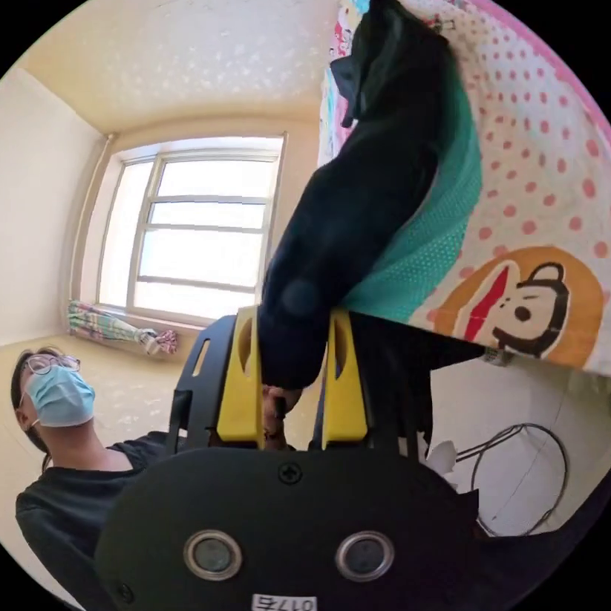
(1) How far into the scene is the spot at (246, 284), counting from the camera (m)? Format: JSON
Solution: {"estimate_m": 1.61}
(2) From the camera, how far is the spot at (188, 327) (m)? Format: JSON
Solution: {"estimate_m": 1.45}
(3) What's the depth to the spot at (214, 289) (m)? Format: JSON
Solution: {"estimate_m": 1.58}
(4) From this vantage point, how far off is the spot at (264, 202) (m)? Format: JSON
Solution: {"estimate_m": 1.56}
